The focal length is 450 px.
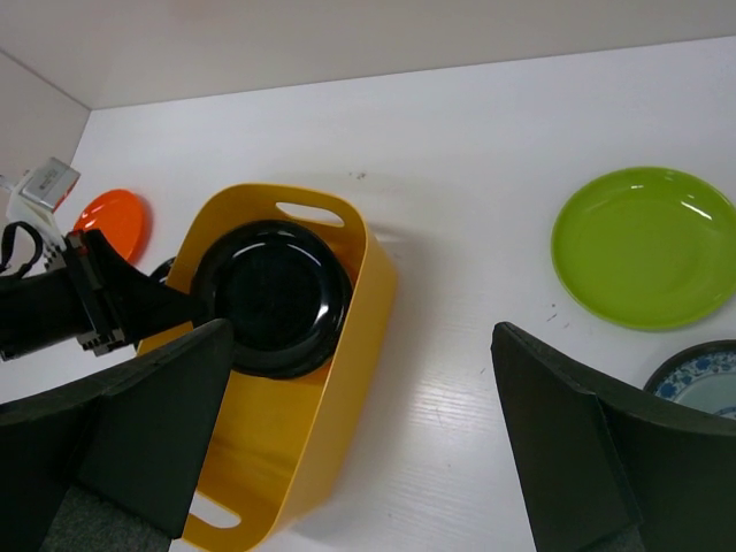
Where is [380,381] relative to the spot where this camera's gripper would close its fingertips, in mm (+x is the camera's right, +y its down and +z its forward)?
(8, 92, 312)

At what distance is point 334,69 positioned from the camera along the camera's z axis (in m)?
0.589

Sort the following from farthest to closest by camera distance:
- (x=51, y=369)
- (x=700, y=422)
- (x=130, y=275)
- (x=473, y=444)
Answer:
1. (x=51, y=369)
2. (x=473, y=444)
3. (x=130, y=275)
4. (x=700, y=422)

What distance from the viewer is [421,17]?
483mm

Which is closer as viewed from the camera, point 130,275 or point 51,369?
point 130,275

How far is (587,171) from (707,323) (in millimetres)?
175

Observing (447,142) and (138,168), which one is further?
(138,168)

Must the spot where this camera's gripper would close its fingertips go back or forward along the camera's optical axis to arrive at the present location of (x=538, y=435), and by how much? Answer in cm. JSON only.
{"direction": "back", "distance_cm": 4.4}

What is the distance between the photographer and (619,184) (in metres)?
0.423

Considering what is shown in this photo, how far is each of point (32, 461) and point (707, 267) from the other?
45.7 cm

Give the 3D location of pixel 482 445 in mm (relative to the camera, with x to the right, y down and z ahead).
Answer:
(95, 157, 408)

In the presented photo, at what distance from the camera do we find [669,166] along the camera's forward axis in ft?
1.380

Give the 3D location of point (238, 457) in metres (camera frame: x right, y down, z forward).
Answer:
(-0.153, 0.202, 0.490)

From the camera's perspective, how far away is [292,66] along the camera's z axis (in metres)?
0.595

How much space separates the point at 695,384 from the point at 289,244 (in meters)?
0.374

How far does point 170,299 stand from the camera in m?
0.402

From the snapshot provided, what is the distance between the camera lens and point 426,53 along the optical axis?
0.532m

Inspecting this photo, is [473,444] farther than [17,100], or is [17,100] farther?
[17,100]

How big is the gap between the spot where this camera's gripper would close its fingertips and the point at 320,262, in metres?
0.300

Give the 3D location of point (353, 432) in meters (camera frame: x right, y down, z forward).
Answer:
(-0.025, 0.160, 0.450)

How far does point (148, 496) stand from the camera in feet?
0.316

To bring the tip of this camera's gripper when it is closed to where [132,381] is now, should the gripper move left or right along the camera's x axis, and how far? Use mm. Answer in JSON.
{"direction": "left", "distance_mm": 44}

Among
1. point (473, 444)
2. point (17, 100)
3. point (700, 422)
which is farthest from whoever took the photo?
point (17, 100)

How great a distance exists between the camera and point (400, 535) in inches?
16.16

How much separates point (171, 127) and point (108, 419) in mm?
734

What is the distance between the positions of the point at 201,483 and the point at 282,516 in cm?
14.9
